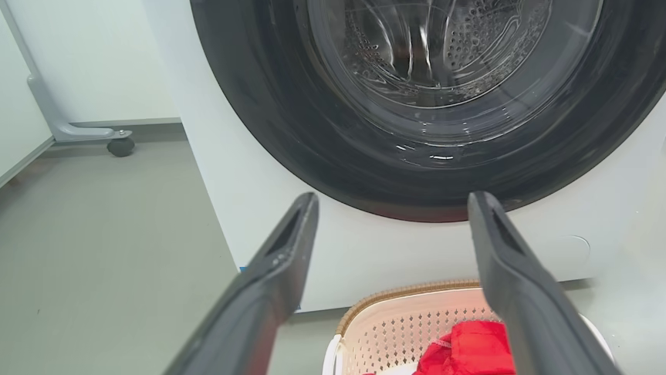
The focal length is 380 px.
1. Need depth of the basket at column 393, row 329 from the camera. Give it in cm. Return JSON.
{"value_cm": 48.4}
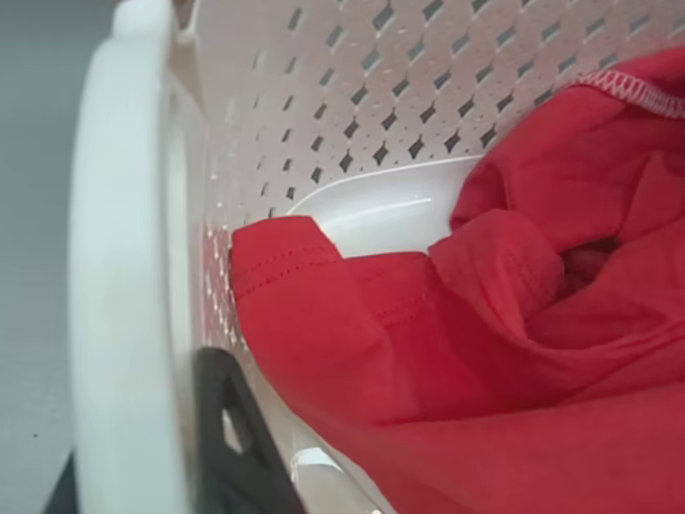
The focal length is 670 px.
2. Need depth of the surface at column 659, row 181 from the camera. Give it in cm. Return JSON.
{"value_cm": 19.6}
